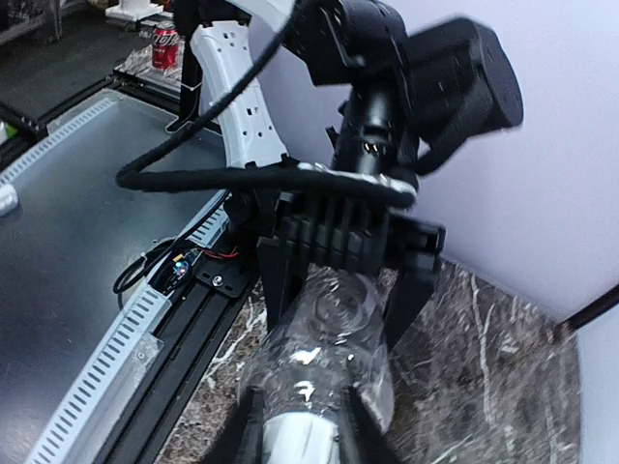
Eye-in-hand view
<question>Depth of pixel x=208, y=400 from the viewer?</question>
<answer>approximately 33.5 cm</answer>
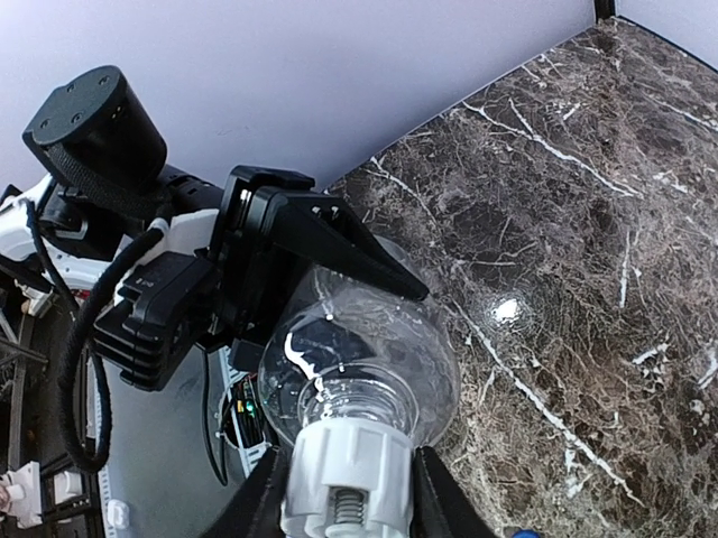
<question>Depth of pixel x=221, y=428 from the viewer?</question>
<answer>approximately 44.9 cm</answer>
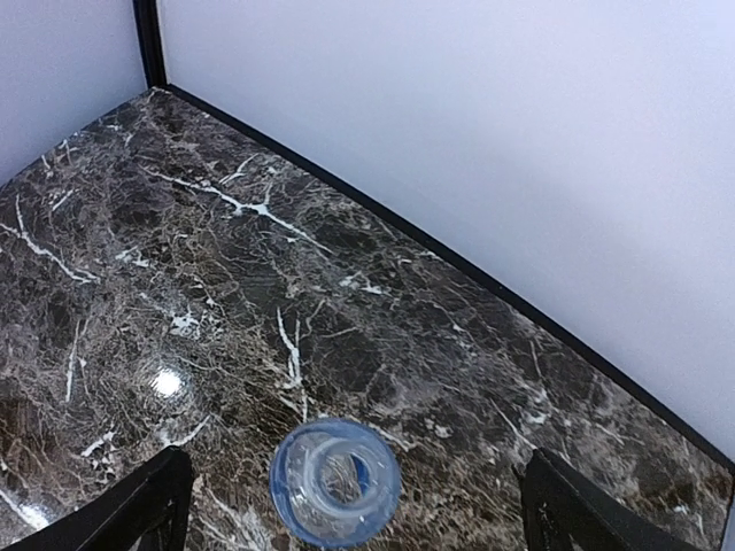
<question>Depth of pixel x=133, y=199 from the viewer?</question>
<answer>approximately 42.3 cm</answer>
